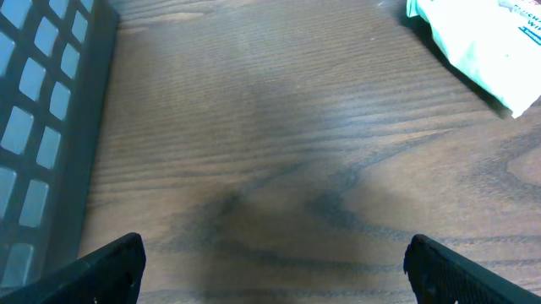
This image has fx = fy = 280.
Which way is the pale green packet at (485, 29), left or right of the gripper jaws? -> To bring the tool in line with the pale green packet at (485, 29), nudge it right.
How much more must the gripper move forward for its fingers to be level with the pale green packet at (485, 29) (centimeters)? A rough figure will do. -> Looking down the gripper's axis, the fingertips are behind the pale green packet at (485, 29) by 13 cm.
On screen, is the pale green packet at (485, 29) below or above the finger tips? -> The pale green packet at (485, 29) appears above the finger tips in the camera image.
